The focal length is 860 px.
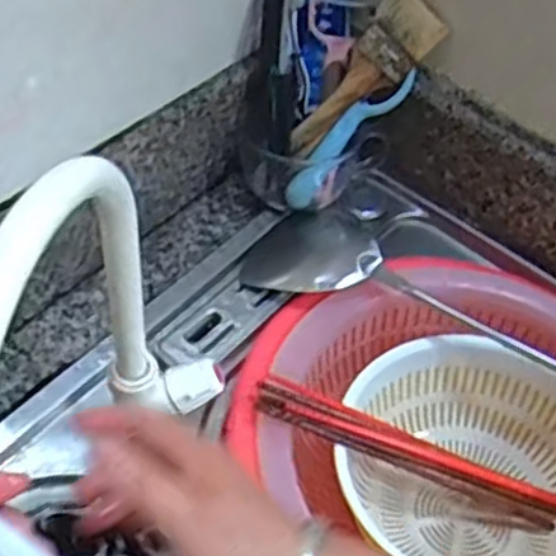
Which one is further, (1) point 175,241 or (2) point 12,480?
(1) point 175,241

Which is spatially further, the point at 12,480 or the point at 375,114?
the point at 375,114

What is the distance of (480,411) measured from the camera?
27.47 inches

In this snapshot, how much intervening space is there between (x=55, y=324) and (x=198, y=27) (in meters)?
0.244

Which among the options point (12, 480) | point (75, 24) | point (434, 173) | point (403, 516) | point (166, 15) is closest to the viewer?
point (12, 480)

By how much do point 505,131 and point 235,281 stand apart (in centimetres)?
24.6

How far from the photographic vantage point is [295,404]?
59.1cm

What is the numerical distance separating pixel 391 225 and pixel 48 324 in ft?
0.953

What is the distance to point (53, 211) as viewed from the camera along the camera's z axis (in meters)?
0.332

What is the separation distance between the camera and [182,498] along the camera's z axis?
1.373ft

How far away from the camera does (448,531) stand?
652 millimetres

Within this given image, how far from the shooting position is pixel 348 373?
2.262 ft

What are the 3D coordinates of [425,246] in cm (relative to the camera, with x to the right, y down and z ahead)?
(13.1, -2.8, 76.2)

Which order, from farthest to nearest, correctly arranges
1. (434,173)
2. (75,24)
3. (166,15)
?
1. (434,173)
2. (166,15)
3. (75,24)

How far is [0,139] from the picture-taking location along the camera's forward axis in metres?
0.535

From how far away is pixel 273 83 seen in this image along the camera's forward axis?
2.273 feet

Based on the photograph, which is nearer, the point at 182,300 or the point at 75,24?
the point at 75,24

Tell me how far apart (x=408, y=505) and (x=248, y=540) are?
28.7cm

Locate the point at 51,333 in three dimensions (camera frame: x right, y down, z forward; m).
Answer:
(-0.166, 0.040, 0.641)

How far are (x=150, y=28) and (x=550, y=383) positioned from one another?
1.300ft

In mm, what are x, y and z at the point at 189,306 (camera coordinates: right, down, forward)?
(-66, 21, 652)

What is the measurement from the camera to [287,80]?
693mm

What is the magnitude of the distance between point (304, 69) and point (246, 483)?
14.87 inches
